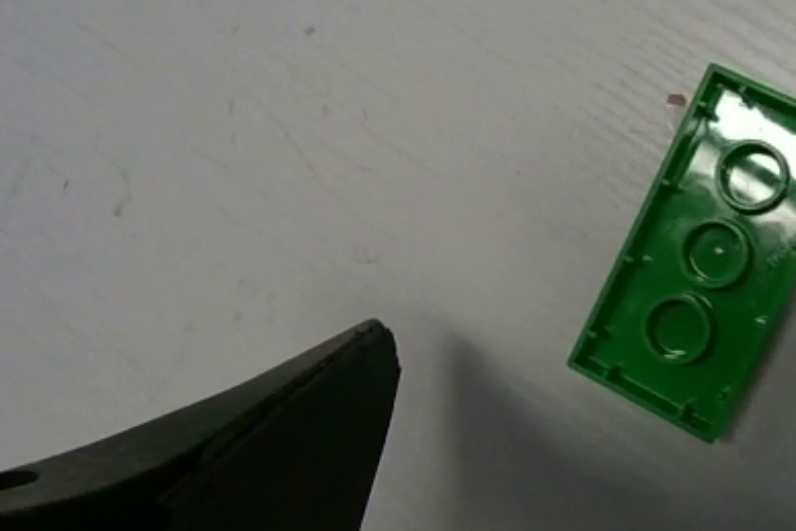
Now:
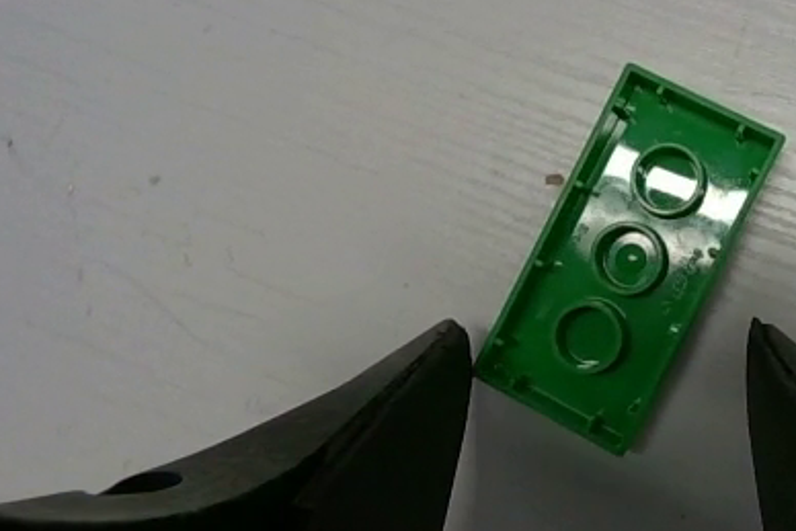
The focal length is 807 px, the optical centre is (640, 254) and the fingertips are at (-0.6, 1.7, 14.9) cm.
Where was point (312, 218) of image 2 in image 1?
[444, 93]
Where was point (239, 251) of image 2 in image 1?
[372, 111]
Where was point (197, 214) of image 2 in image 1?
[342, 69]
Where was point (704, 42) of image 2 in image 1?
out of view
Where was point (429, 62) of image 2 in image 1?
out of view
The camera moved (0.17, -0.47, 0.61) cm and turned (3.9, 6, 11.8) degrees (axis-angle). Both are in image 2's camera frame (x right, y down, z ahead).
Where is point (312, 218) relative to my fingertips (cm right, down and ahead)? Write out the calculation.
In image 1: (444, 93)
Lens distortion: small
Without the rotation = (444, 93) rotated by (-3.9, -6, -11.8) degrees = (331, 198)
Parallax in y = 198 − 218 = -20 px
Pixels from centre = 198 − 254 = -56 px
Depth = (focal length × move down − pixels from centre × move ahead) ÷ parallax = (807 × (-0.47) − (-56) × 0.61) ÷ (-20) = (-379.29 − (-34.16)) ÷ (-20) = -345.13 ÷ (-20) = 17.3 cm
Right of the camera = (x − centre x) × depth ÷ focal length = (312 − 640) × 17.3 ÷ 807 = -7.0 cm
Down from the camera = (y − centre y) × depth ÷ focal length = (218 − 254) × 17.3 ÷ 807 = -0.8 cm
Offset = (right, down, depth) − fingertips = (-7.0, -0.8, 17.3) − (-0.6, 1.7, 14.9) = (-6.4, -2.5, 2.4) cm
Between the fingers? no
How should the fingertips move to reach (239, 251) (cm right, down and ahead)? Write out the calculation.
In image 1: (372, 111)
Lens distortion: small
Without the rotation = (372, 111) rotated by (-3.9, -6, -11.8) degrees = (258, 230)
Parallax in y = 230 − 251 = -21 px
Pixels from centre = 230 − 254 = -24 px
Depth = (focal length × move down − pixels from centre × move ahead) ÷ parallax = (807 × (-0.47) − (-24) × 0.61) ÷ (-21) = (-379.29 − (-14.64)) ÷ (-21) = -364.65 ÷ (-21) = 17.4 cm
Right of the camera = (x − centre x) × depth ÷ focal length = (239 − 640) × 17.4 ÷ 807 = -8.6 cm
Down from the camera = (y − centre y) × depth ÷ focal length = (251 − 254) × 17.4 ÷ 807 = -0.1 cm
Offset = (right, down, depth) − fingertips = (-8.6, -0.1, 17.4) − (-0.6, 1.7, 14.9) = (-8.0, -1.8, 2.5) cm
Between the fingers? no
